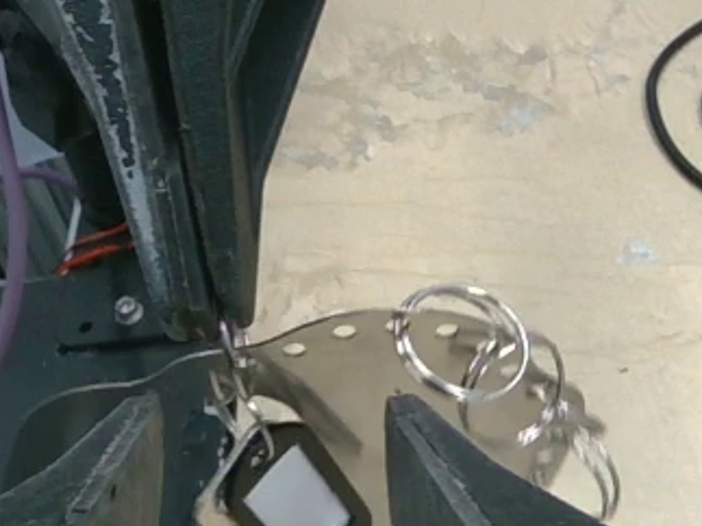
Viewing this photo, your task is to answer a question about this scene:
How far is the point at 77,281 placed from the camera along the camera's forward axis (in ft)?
1.477

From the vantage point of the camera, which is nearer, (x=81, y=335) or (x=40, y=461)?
(x=40, y=461)

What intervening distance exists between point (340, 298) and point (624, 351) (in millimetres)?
124

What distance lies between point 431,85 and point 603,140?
0.334ft

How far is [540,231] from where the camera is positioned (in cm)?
44.2

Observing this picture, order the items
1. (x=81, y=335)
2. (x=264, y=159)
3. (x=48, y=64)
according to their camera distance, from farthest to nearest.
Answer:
1. (x=81, y=335)
2. (x=48, y=64)
3. (x=264, y=159)

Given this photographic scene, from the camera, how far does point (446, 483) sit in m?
0.100

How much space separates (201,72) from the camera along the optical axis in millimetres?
134

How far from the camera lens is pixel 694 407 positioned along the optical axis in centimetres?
37.1

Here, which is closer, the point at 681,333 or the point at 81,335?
the point at 681,333

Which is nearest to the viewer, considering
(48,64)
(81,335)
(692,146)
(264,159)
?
(264,159)

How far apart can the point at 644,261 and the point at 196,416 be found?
0.671ft

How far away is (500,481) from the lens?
0.102 metres

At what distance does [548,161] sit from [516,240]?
0.178ft

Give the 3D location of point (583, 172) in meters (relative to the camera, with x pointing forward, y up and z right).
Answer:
(0.463, 0.044, 0.111)

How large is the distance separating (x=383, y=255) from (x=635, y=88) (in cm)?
16.7

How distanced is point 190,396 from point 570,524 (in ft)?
1.077

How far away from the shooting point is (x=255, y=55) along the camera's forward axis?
0.171 m

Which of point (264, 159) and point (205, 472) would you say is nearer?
point (264, 159)

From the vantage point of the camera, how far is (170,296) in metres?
0.142

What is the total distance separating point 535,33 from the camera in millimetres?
543

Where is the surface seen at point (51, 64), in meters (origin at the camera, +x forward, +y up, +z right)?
(0.374, 0.081, -0.123)

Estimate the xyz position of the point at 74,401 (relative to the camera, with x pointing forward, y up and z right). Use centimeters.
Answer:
(40.5, -6.0, -12.0)
